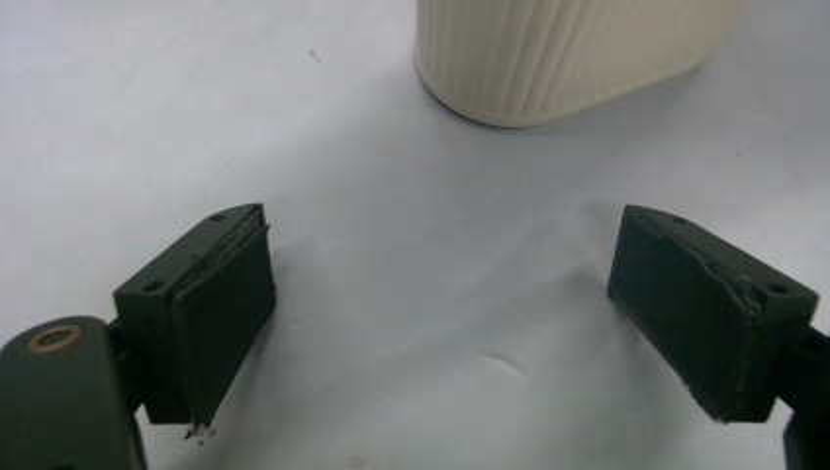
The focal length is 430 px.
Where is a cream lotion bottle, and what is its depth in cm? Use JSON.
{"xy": [556, 53], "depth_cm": 9.9}
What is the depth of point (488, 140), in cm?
12.1
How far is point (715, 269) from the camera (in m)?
0.062
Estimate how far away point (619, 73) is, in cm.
11.6
